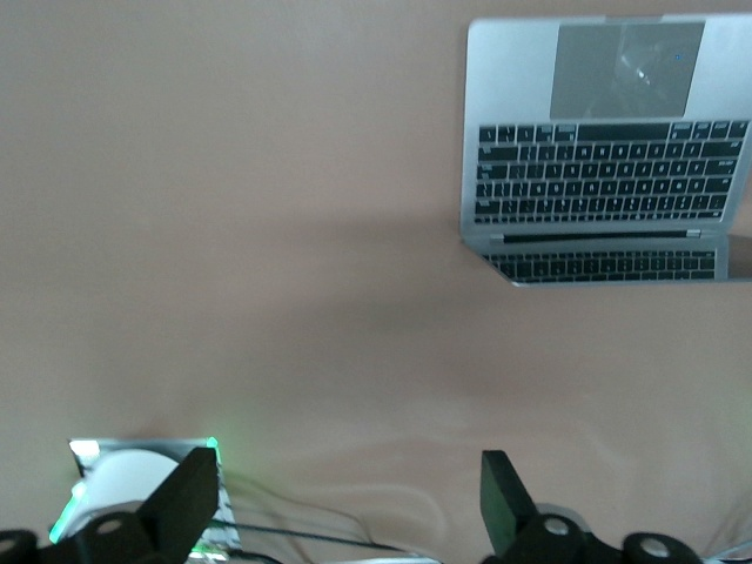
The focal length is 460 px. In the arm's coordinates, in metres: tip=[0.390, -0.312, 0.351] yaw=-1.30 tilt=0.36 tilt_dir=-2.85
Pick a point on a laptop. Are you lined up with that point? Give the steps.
Laptop: at (606, 161)
Going straight down, the gripper lands at: (365, 202)
Offset right in the image: about 0.250 m
Offset up in the image: about 0.038 m
Image right, in the arm's axes = (cos(yaw), sin(yaw)) = (cos(-1.30), sin(-1.30)) = (0.267, -0.964)
Image up, in the arm's axes = (-sin(yaw), cos(yaw)) = (0.964, 0.267)
Move = offset right * image right + offset up * image up = 0.250 * (0.267, -0.964) + 0.038 * (0.964, 0.267) = (0.103, -0.231) m
Target = tip + move = (0.390, -0.312) + (0.103, -0.231) = (0.493, -0.543) m
Length of the move = sqrt(0.103^2 + (-0.231)^2) = 0.253 m
Lined up (within 0.02 m)? 0.253 >= 0.02, so no
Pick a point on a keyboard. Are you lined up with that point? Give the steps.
Keyboard: at (546, 173)
Going straight down, the gripper lands at: (365, 202)
Offset right in the image: about 0.189 m
Offset up in the image: about 0.027 m
Image right, in the arm's axes = (cos(yaw), sin(yaw)) = (cos(-1.30), sin(-1.30)) = (0.267, -0.964)
Image up, in the arm's axes = (-sin(yaw), cos(yaw)) = (0.964, 0.267)
Move = offset right * image right + offset up * image up = 0.189 * (0.267, -0.964) + 0.027 * (0.964, 0.267) = (0.076, -0.175) m
Target = tip + move = (0.390, -0.312) + (0.076, -0.175) = (0.466, -0.487) m
Length of the move = sqrt(0.076^2 + (-0.175)^2) = 0.191 m
Lined up (within 0.02 m)? 0.191 >= 0.02, so no
